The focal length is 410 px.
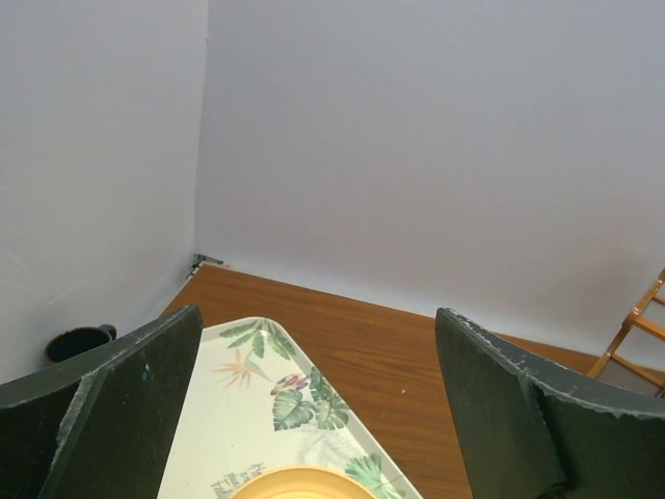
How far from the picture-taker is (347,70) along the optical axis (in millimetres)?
633

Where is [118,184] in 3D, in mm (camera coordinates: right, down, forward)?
(-277, -86, 505)

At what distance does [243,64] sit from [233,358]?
1.497ft

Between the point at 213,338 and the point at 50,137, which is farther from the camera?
the point at 213,338

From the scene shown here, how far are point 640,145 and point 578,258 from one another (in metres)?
0.209

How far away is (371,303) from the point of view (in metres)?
0.796

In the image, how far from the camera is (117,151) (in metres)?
0.487

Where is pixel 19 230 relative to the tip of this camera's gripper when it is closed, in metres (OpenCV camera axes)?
(-0.288, -0.045, 0.222)

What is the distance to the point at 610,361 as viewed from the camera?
0.731 metres

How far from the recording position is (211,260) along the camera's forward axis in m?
0.819

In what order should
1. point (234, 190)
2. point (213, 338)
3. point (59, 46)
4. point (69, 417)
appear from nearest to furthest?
point (69, 417) < point (59, 46) < point (213, 338) < point (234, 190)

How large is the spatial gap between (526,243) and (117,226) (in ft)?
2.164

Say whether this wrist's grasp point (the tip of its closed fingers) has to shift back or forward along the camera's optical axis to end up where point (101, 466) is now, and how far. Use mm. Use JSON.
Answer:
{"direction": "back", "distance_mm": 62}

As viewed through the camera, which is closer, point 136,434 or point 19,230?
point 136,434

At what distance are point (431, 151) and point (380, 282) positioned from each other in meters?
0.269

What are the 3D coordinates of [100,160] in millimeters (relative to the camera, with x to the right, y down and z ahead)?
(-273, -105, 458)

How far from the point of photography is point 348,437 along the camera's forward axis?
0.494 meters

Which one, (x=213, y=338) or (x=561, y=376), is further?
(x=213, y=338)

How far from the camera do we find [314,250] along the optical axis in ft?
2.572

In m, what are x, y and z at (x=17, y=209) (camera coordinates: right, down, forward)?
(-0.291, -0.039, 0.362)

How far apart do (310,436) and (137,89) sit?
472mm

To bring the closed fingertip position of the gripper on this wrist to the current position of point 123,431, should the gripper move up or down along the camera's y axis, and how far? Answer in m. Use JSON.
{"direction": "down", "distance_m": 0.018}

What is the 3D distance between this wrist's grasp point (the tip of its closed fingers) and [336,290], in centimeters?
66.3

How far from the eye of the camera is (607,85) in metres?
0.600

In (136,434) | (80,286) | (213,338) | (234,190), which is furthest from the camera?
(234,190)

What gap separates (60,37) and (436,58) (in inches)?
18.95

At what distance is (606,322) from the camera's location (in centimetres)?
78.4
